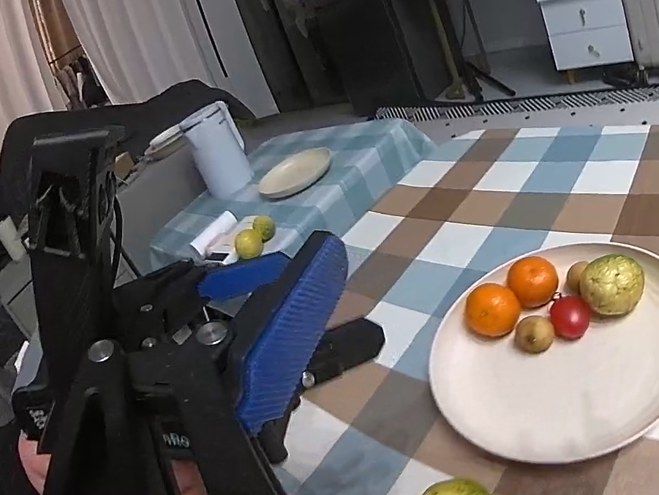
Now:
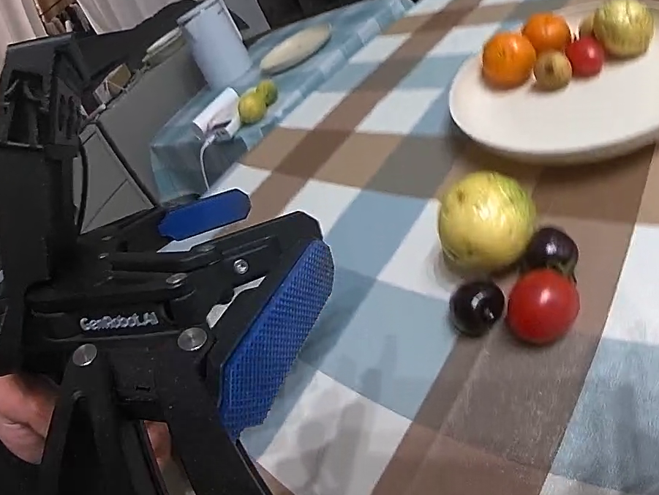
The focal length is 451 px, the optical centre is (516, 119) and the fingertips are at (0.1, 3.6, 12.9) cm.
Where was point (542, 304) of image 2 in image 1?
out of view
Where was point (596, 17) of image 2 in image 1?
[584, 275]
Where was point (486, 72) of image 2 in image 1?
[469, 321]
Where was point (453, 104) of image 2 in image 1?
[433, 362]
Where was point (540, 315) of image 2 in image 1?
out of view
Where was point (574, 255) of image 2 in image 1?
out of view
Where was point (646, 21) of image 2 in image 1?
[635, 287]
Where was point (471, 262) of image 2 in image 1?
out of view
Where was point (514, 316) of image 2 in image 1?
out of view
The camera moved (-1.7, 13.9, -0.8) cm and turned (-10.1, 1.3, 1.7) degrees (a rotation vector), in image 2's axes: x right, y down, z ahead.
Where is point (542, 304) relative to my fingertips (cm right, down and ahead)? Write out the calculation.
In image 1: out of view, so can't triangulate
Estimated depth: about 17.2 cm
Right of the camera: about 1.1 cm
Down from the camera: about 7.5 cm
Offset = (right, down, depth) - fingertips = (1.1, 7.5, 17.2) - (0.1, 3.6, 12.9) = (1.0, 3.9, 4.3) cm
Between the fingers? no
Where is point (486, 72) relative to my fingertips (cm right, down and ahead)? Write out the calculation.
In image 1: (469, 321)
Lens distortion: too large to triangulate
Estimated depth: about 35.9 cm
Right of the camera = (x - centre x) * depth / focal length = (486 - 516) * 35.9 / 451 = -2.4 cm
Down from the camera = (y - centre y) * depth / focal length = (72 - 119) * 35.9 / 451 = -3.7 cm
Offset = (right, down, depth) - fingertips = (-2.4, -3.7, 35.9) - (0.1, 3.6, 12.9) = (-2.5, -7.3, 23.0) cm
Between the fingers? no
